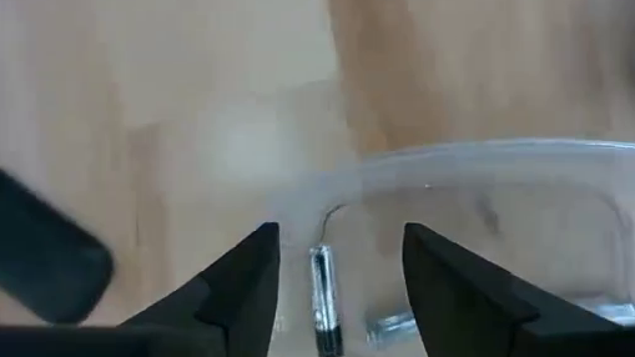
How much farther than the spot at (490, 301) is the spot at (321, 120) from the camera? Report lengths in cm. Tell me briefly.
The spot at (321, 120) sits 10.0 centimetres further back.
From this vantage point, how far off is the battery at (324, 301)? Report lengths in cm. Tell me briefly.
Its depth is about 16.9 centimetres.
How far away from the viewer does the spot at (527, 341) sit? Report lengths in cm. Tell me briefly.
I'd estimate 5.7 centimetres.
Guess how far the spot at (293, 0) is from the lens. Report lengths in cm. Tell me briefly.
Estimated at 16.6 centimetres.
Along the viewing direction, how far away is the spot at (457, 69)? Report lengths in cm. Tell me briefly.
Looks like 16.1 centimetres.
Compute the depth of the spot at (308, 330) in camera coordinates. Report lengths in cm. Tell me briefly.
It's roughly 17.1 centimetres from the lens.
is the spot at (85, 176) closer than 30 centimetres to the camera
yep
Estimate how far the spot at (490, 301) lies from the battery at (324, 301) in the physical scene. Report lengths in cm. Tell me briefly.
Somewhere around 11.0 centimetres.
